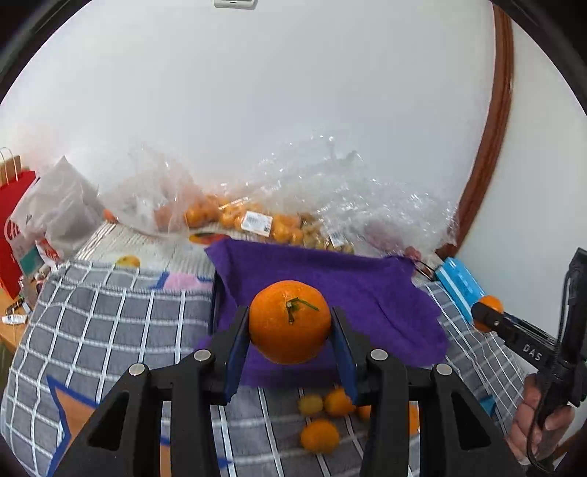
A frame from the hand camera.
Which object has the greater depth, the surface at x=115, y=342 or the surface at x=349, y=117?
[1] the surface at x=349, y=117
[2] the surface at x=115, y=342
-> [1] the surface at x=349, y=117
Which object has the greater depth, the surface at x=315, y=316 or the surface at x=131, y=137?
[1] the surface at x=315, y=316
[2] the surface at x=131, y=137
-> [2] the surface at x=131, y=137
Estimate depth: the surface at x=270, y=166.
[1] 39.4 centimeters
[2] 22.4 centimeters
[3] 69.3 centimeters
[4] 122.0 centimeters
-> [1] 39.4 centimeters
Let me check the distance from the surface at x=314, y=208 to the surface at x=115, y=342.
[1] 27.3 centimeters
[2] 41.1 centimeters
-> [2] 41.1 centimeters
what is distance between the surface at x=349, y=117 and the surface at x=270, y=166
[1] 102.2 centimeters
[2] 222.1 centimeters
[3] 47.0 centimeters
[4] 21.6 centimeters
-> [4] 21.6 centimeters
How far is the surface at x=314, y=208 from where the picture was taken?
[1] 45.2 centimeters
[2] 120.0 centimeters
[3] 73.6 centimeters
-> [1] 45.2 centimeters
